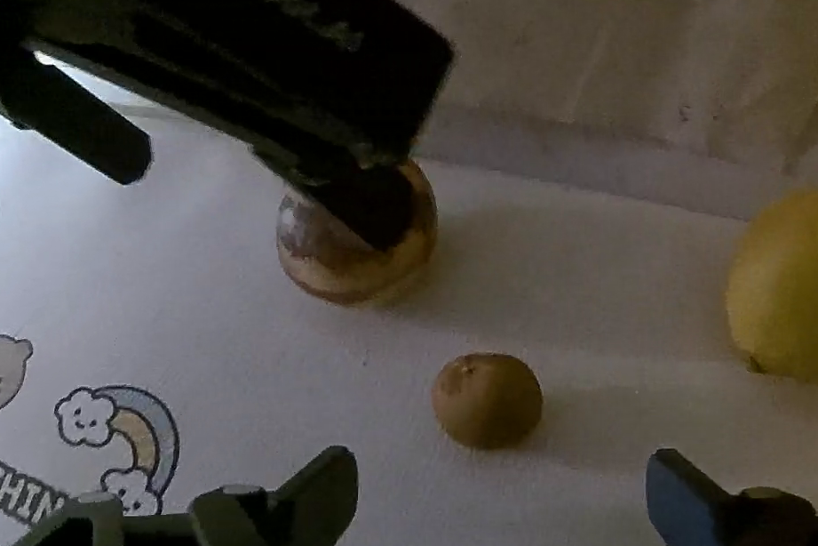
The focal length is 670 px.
[request] If I pad the canvas so the lemon ends up centred, which side needs no padding, left or right?
[reply] left
[request] Would it be a mistake to say the small brown fruit at [487, 402] is smaller than the lemon?
[reply] no
[request] If the image were wrongly displayed as its mirror image, which way would one look from the lemon to find the small brown fruit at [487, 402], right or left?
[reply] right
[request] Photographed from the same distance, which would take up fewer pixels in the image, the small brown fruit at [487, 402] or the lemon?
[reply] the small brown fruit
